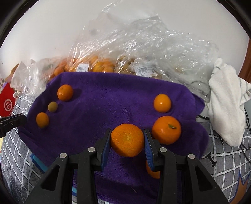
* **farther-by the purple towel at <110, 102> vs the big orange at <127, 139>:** 3.7 inches.
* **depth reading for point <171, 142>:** 4.6 inches.
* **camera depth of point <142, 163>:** 4.6 inches.
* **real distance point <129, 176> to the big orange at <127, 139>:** 2.4 inches.
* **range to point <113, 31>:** 8.4 inches.
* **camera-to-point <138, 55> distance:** 8.7 inches.
